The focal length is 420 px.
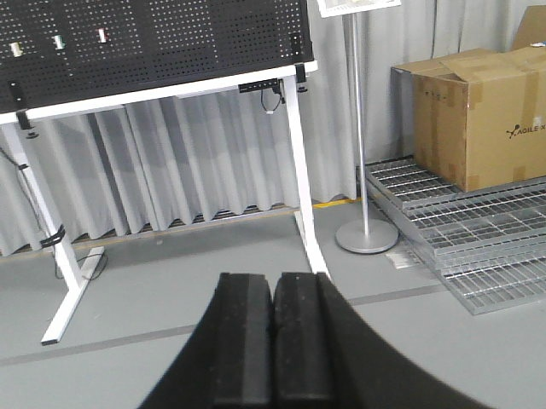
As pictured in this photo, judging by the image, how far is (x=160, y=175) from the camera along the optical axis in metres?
2.143

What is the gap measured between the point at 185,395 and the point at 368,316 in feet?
4.786

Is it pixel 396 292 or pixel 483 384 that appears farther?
pixel 396 292

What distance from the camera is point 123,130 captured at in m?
2.008

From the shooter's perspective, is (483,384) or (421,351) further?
(421,351)

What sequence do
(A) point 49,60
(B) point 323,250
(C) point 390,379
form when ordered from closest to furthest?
1. (C) point 390,379
2. (A) point 49,60
3. (B) point 323,250

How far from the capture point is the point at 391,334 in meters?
1.349

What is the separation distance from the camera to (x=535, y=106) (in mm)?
1626

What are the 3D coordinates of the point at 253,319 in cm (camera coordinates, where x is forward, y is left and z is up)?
(9.7, 0.4, -3.0)

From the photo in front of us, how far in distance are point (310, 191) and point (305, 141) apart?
0.288 metres

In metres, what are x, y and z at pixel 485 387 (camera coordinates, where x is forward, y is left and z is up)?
(1.128, -0.566, -0.523)

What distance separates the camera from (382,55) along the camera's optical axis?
7.032 feet

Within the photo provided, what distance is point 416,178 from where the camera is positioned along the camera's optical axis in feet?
6.425

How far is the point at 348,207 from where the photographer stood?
86.93 inches

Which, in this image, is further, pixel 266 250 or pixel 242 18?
pixel 266 250

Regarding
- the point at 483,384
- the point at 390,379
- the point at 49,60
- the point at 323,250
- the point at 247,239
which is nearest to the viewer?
the point at 390,379

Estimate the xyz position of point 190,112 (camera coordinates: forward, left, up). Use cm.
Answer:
(203.5, 39.1, 37.8)

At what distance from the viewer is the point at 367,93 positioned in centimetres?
218.5

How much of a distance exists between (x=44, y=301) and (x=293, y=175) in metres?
1.265

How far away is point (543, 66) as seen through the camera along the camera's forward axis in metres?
1.596

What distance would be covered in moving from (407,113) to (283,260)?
3.607 feet

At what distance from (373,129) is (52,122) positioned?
160.2 cm

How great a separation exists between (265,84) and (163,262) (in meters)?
1.052
